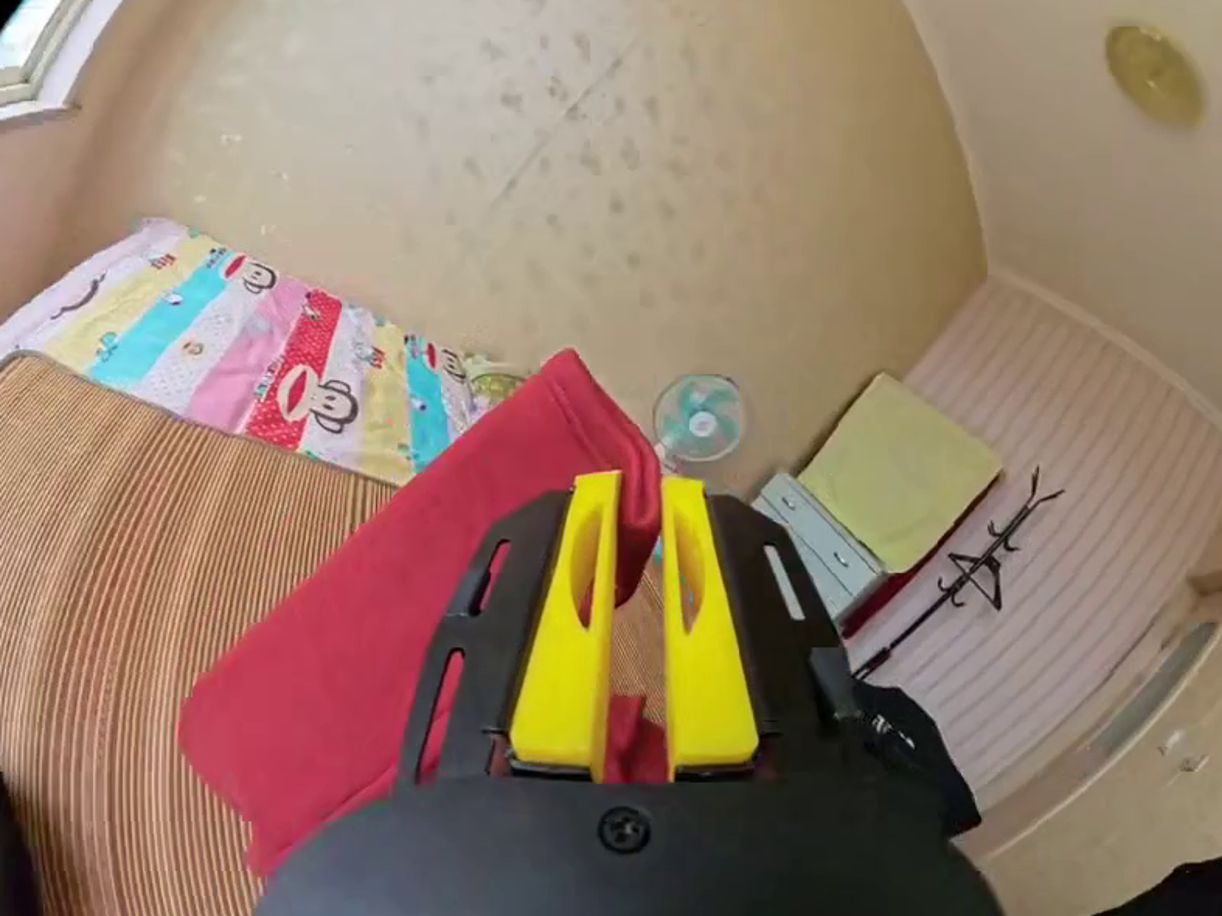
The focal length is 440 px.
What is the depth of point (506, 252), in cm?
144.0
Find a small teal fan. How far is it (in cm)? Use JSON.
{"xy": [699, 419], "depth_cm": 189.7}
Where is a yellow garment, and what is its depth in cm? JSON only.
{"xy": [896, 471], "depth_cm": 254.4}
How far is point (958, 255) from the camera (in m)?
2.36
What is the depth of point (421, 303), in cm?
140.6
